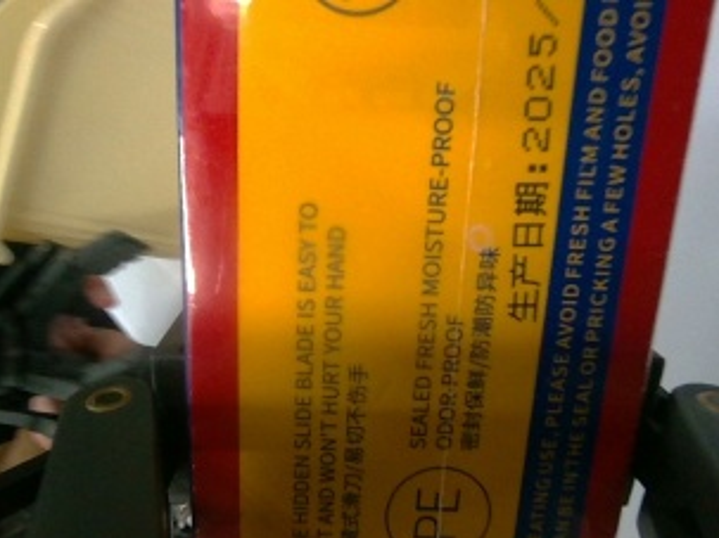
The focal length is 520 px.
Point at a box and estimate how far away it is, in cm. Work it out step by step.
Pixel: (435, 143)
Opposite edges: (188, 284), (660, 284)
Span in pixels = 660 - 188 = 472 px
Actual span ≈ 6.1 cm
Depth = focal length · actual span / span in pixels = 520 · 6.1 / 472 = 6.7 cm
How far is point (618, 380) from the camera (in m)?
0.070
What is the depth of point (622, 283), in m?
0.066
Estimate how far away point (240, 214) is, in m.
0.065
